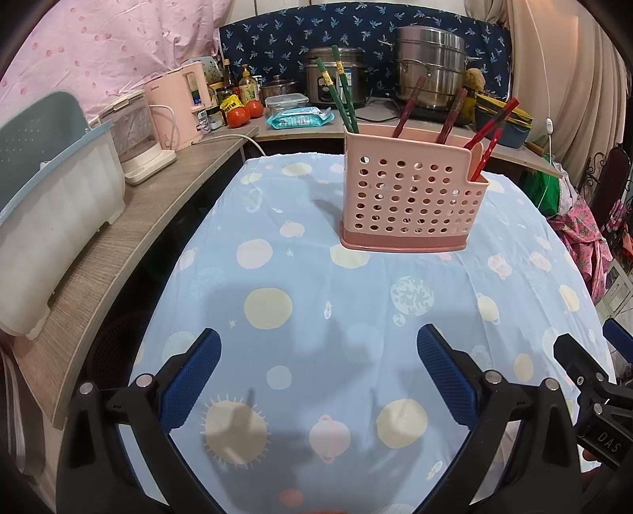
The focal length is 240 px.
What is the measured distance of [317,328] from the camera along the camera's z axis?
238 millimetres

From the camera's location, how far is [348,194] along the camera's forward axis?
0.881 feet

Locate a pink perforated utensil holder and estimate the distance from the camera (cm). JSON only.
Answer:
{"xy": [412, 194], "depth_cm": 25.0}

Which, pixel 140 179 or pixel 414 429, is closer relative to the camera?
pixel 414 429

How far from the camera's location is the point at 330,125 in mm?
651

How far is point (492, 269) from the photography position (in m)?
0.271

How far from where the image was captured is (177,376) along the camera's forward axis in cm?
6.6

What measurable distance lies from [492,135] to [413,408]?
873 mm

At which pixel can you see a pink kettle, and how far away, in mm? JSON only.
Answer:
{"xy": [178, 107], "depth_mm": 493}

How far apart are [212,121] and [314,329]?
858 millimetres

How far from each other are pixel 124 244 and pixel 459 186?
0.464 metres

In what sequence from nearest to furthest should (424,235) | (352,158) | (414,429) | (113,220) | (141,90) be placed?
(414,429)
(352,158)
(424,235)
(113,220)
(141,90)

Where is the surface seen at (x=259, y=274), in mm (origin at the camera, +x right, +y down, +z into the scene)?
(-69, 22, 288)

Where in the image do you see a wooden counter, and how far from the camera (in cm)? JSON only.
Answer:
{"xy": [131, 245], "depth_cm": 28.2}

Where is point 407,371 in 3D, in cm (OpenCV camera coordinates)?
(8.5, 10.9, 20.0)

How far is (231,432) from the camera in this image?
16.4cm

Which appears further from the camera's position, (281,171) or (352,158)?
(281,171)

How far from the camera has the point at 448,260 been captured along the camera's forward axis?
288 millimetres

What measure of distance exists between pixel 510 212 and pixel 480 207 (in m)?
0.079

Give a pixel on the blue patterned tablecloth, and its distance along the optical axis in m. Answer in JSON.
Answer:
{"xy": [317, 301], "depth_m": 0.260}

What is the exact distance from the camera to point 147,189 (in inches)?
16.14
